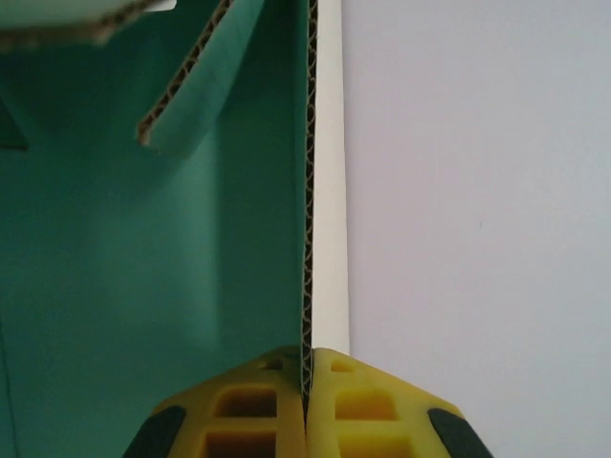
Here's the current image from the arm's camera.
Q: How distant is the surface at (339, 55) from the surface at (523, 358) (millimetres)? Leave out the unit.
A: 449
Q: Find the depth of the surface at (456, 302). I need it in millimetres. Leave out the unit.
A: 491
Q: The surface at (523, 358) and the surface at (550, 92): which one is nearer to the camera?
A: surface at (550, 92)
